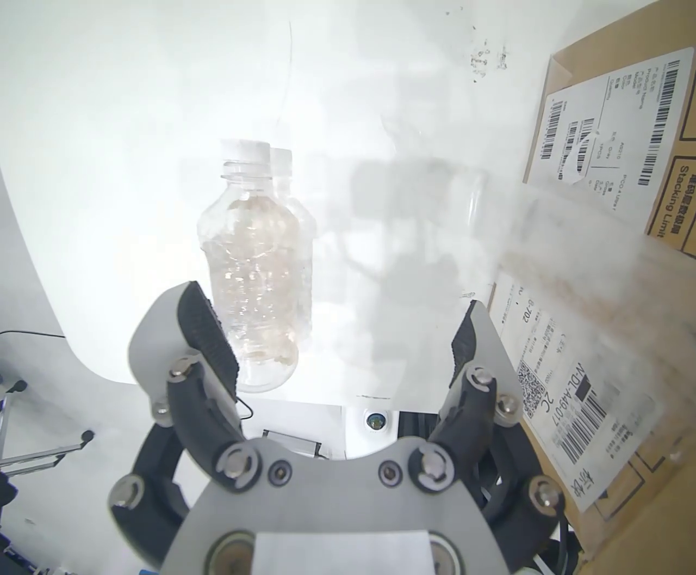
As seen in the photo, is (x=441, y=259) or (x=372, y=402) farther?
(x=372, y=402)

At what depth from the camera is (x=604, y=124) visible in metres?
0.11

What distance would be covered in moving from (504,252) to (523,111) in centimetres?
9.9

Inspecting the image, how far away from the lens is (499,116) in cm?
16.9

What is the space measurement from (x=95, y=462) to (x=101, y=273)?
1930mm

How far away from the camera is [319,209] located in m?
0.20

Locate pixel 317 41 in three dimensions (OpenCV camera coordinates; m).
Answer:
(-0.014, -0.160, 0.159)

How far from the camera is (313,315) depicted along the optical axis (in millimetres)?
246

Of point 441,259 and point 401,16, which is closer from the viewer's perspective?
point 401,16

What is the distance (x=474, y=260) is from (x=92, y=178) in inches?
12.89

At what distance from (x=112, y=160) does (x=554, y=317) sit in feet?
1.10

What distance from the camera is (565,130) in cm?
13.8

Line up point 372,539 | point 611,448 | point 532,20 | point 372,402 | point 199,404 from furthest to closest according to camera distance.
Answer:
point 372,402 → point 532,20 → point 611,448 → point 199,404 → point 372,539

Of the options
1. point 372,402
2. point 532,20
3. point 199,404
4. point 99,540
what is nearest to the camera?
point 199,404

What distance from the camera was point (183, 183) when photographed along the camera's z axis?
202mm

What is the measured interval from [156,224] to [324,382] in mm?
221

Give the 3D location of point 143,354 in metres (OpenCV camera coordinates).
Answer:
(-0.062, 0.020, 0.080)

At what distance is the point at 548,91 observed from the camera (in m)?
0.15

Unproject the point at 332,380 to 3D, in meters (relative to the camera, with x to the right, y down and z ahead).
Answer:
(-0.007, 0.098, 0.280)

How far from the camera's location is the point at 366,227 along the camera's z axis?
0.682 ft

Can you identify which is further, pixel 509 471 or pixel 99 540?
pixel 99 540

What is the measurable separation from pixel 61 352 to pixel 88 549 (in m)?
1.83

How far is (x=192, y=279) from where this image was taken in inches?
9.41
